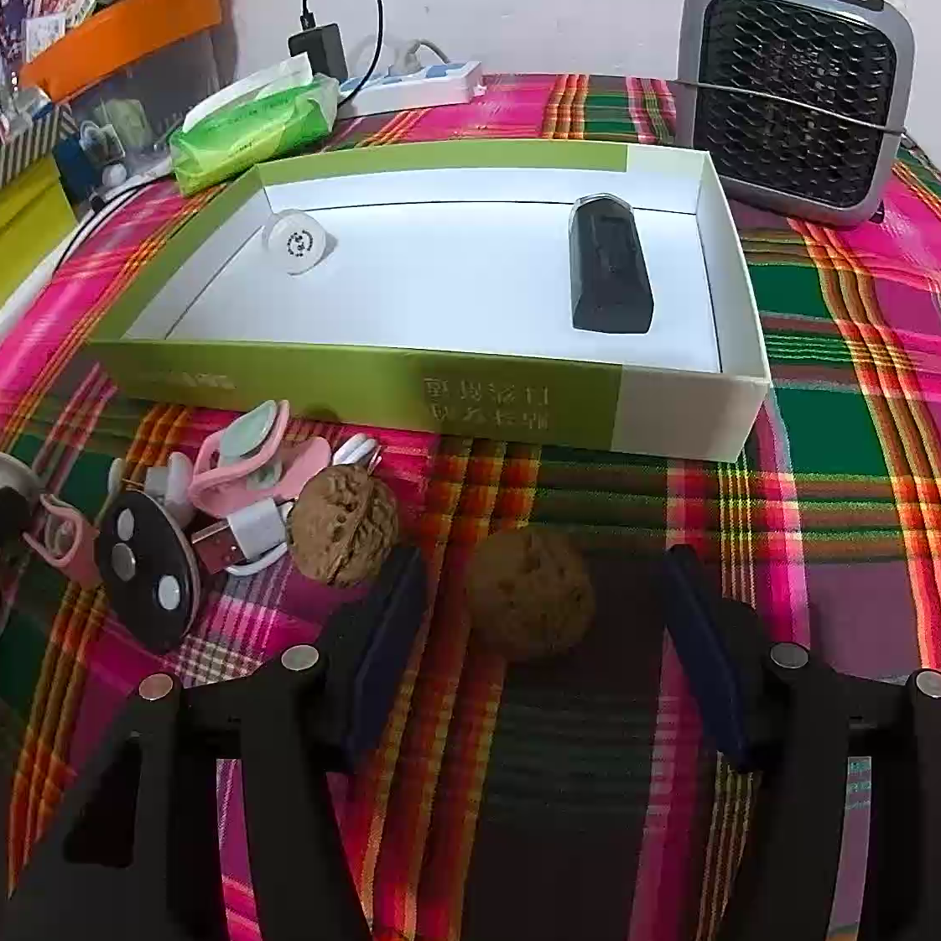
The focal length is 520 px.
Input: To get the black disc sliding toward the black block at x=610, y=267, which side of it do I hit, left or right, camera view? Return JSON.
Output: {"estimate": "left"}
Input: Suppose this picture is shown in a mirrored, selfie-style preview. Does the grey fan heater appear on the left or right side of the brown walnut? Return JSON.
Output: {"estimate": "left"}
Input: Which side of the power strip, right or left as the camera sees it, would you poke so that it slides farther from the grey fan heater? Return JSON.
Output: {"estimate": "right"}
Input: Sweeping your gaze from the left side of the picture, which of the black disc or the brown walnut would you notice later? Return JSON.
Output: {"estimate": "the brown walnut"}
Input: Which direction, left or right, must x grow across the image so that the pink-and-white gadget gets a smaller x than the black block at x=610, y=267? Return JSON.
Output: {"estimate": "right"}
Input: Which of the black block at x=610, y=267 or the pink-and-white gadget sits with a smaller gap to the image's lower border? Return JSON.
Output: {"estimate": "the pink-and-white gadget"}
